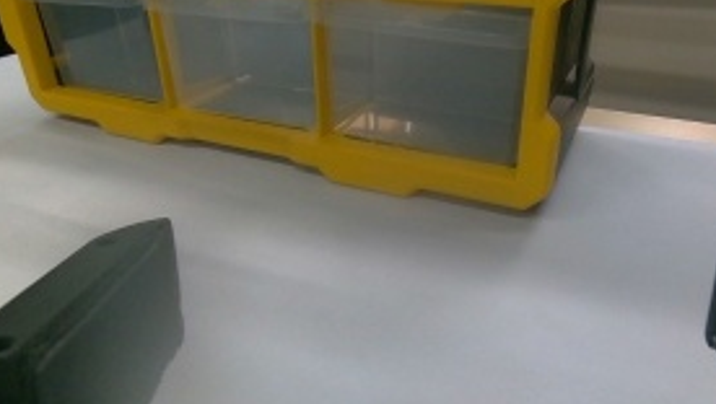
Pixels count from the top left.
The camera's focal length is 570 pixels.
Prompt: how far past the point at (442, 58) is the point at (107, 73), depth-wise
Response: 12.8 cm, approximately.

Prompt: Report the depth value at the point at (361, 68).
Response: 31.4 cm.

Prompt: Which is farther away in this picture, the point at (444, 397) or the point at (76, 34)?
Response: The more distant is the point at (76, 34).

Prompt: What distance is there between the point at (361, 68) and the point at (107, 73)?
Response: Best guess: 21.0 cm.

Prompt: Based on this photo, what's the distance between the point at (444, 397) and the point at (76, 34)?
Response: It comes to 37.0 cm.

Prompt: Depth reading at the point at (618, 296)?
Response: It's roughly 23.6 cm from the lens.

Prompt: Is the point at (408, 366) nearer than 11 cm to the camera or not? Reply YES or NO.
Response: NO.

